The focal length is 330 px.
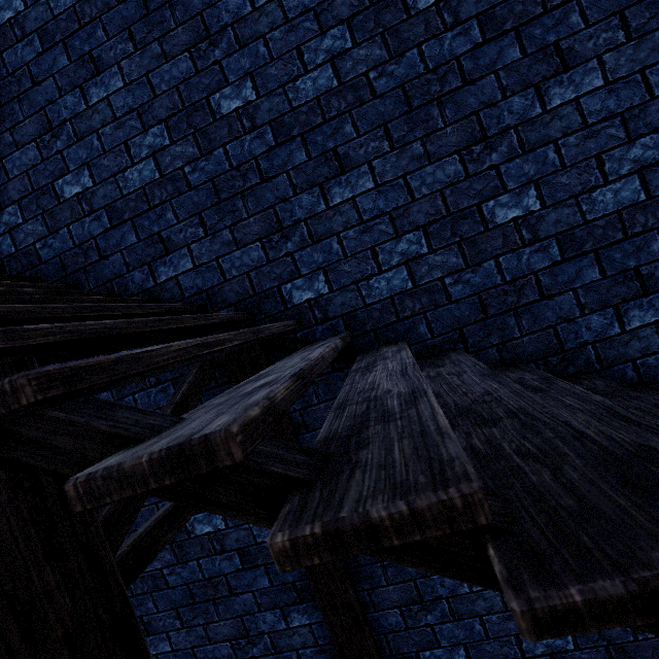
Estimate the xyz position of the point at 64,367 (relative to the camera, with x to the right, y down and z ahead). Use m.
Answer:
(-0.52, 0.07, 0.65)

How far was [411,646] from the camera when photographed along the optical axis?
2541mm

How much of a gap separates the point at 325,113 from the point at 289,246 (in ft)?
3.13

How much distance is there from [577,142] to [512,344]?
4.38 ft

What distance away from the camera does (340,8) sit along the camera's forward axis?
88.7 inches

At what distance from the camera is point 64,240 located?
275 cm

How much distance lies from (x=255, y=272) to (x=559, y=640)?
3459 millimetres

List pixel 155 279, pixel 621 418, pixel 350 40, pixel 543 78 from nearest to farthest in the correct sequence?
pixel 621 418, pixel 543 78, pixel 350 40, pixel 155 279

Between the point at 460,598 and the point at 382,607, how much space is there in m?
0.59

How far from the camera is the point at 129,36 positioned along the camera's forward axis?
2.52 metres

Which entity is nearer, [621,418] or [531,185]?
[621,418]

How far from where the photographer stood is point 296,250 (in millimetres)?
2439

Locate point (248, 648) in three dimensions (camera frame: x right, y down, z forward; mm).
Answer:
(-682, 2688, 2779)

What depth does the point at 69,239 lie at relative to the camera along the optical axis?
274cm

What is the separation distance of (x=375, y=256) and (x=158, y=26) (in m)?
2.39

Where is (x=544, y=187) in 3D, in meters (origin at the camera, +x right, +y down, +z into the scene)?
(1.39, -0.92, 2.14)

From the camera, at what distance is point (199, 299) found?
8.52 feet

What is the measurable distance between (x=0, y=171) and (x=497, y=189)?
3983 mm

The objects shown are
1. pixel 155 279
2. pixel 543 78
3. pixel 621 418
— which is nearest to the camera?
pixel 621 418

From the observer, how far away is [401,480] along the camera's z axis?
1.80 feet

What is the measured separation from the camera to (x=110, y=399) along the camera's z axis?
2805 millimetres

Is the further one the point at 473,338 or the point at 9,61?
the point at 9,61

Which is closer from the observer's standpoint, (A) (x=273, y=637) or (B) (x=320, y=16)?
(B) (x=320, y=16)
